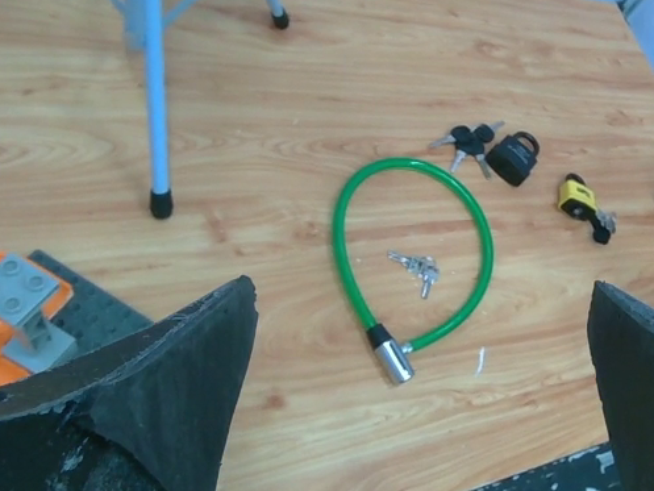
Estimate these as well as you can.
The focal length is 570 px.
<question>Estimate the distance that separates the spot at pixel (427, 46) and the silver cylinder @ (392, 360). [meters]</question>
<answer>0.451 meters</answer>
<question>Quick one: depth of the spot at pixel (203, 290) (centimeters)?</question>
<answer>Around 52.7 centimeters.</answer>
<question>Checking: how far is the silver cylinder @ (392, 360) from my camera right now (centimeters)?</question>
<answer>It's 52.0 centimeters away.</answer>
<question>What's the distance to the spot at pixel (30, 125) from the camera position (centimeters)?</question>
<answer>Looks like 55.3 centimeters.</answer>
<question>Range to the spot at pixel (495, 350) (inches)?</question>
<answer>The spot at pixel (495, 350) sits about 22.7 inches away.</answer>
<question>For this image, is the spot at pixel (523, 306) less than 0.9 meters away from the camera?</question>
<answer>Yes</answer>
